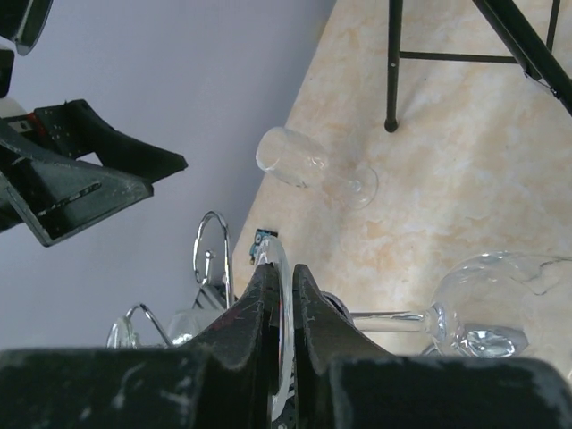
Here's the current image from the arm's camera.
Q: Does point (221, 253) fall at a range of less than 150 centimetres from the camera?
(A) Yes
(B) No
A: A
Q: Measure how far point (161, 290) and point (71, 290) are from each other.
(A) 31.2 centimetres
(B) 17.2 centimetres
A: B
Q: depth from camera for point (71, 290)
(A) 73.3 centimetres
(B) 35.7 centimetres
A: A
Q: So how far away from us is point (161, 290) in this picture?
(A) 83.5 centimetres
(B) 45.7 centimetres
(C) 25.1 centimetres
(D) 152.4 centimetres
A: A
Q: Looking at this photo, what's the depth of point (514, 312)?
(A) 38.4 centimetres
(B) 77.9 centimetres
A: A
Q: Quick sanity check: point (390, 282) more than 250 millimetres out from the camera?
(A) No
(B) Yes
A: B
